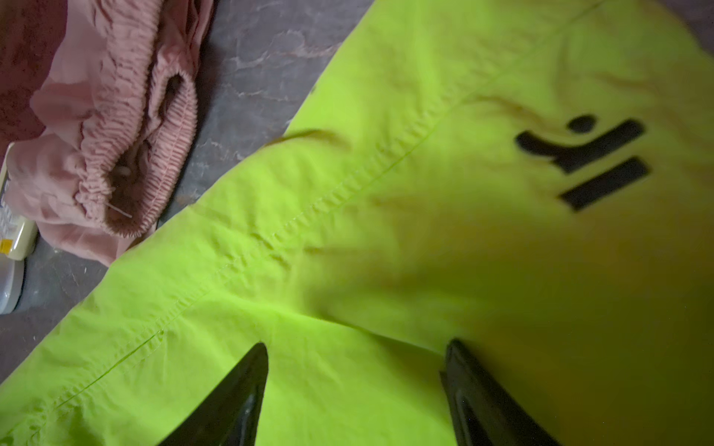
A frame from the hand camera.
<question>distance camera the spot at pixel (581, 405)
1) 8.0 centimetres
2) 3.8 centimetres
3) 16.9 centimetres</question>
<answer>1) 8.0 centimetres</answer>
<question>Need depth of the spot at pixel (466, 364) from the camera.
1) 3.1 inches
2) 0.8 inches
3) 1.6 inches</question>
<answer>1) 3.1 inches</answer>
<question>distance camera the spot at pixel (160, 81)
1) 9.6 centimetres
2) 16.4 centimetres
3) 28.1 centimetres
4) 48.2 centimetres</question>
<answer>2) 16.4 centimetres</answer>
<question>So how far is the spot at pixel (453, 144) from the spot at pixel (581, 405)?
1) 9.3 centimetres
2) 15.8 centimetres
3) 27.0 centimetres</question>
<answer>1) 9.3 centimetres</answer>
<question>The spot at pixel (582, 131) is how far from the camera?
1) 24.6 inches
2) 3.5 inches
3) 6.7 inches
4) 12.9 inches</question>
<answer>2) 3.5 inches</answer>
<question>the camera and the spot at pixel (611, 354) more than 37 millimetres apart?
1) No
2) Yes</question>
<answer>2) Yes</answer>
